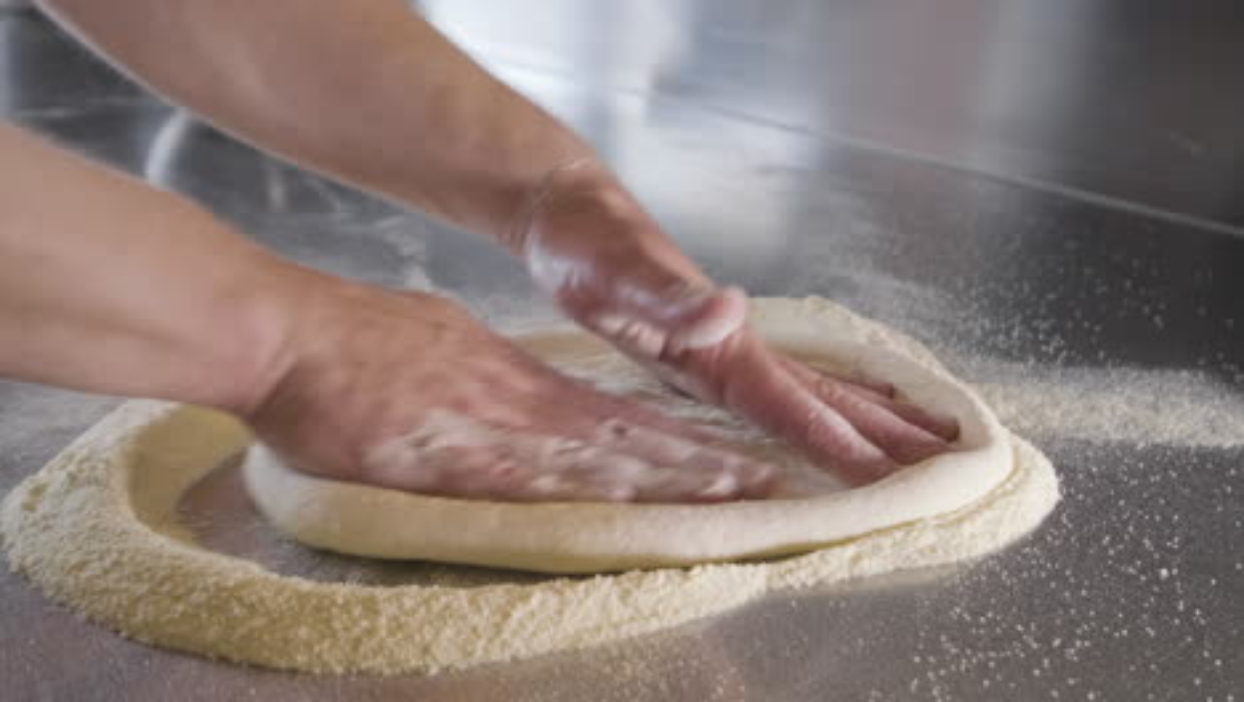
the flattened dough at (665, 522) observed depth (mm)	820
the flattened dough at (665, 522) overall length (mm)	280
